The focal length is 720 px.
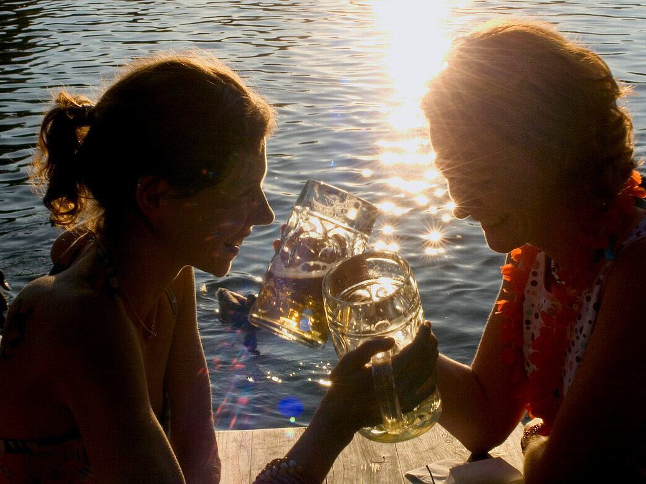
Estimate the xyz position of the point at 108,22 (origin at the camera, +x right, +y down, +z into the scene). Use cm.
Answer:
(-635, -649, 2134)

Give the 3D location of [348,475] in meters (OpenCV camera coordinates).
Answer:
(0.10, 0.90, 2.79)

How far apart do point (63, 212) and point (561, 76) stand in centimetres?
157

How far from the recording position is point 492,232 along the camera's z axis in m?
2.26

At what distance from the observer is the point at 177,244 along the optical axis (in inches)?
87.7

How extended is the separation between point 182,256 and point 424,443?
1.34 m

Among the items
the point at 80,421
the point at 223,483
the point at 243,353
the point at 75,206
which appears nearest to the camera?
the point at 80,421

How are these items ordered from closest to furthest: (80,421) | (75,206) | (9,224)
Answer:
1. (80,421)
2. (75,206)
3. (9,224)

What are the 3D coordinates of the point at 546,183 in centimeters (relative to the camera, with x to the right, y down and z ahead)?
(65, -17, 212)

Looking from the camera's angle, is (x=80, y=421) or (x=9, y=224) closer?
(x=80, y=421)

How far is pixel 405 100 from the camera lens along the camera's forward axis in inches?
474

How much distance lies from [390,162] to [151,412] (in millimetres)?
7556

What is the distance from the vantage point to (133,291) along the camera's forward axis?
2268mm

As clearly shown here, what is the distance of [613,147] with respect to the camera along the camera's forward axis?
6.87 ft

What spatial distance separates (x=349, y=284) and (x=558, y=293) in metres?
0.73

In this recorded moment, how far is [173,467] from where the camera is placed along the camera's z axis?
6.32 feet

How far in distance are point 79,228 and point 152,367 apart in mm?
559

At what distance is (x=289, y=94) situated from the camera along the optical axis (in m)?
12.5

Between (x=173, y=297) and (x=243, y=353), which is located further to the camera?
(x=243, y=353)

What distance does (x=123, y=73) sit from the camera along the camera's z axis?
2256 mm

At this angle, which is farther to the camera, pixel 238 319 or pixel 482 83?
pixel 238 319

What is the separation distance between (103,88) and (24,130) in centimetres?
1028

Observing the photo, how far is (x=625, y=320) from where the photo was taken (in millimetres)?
1947
